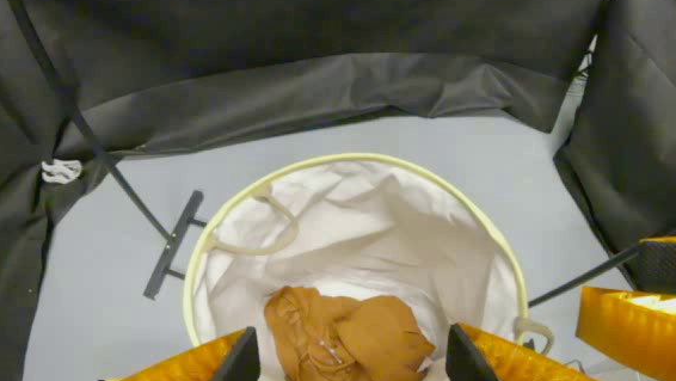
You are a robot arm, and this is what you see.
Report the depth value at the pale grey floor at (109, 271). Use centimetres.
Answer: The camera is 86.0 centimetres from the pale grey floor at (109, 271).
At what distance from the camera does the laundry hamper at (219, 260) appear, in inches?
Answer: Roughly 17.4 inches from the viewpoint.
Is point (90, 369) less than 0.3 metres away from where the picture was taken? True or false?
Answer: False
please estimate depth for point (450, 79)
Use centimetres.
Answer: Maybe 95.4 centimetres.
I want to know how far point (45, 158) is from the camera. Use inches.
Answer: Roughly 33.4 inches from the viewpoint.
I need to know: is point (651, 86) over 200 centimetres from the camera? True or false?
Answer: False
